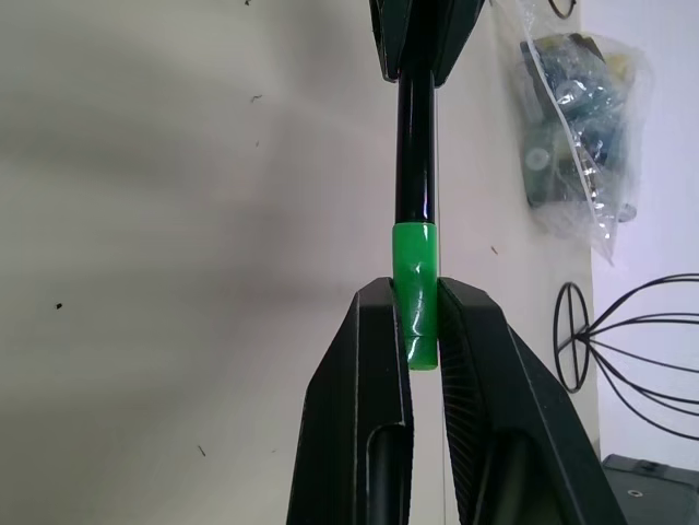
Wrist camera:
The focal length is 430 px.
Operator: I need to know: is the spot at x=473, y=323 nearer the camera than the cap at x=416, y=286 is?
Robot: yep
Operator: How far off is the black marker at x=413, y=152 from the cap at x=416, y=286? [centimeters]
Robot: 3.7
Operator: Find the real distance, not the image one, between the spot at x=257, y=55 and the spot at x=575, y=278. [centimeters]
Robot: 53.9
Operator: Is the black marker at x=413, y=152 nearer than 5 centimetres to the camera or not?
Robot: nope
Operator: Between the spot at x=212, y=114 and the spot at x=473, y=323, how far is it? [centimeters]
Robot: 14.2
Operator: For this image, determine the depth of the spot at x=212, y=114. [centimeters]
Robot: 17.3
Operator: Estimate the distance from the camera to the spot at x=460, y=496. [centimeters]
Robot: 7.1
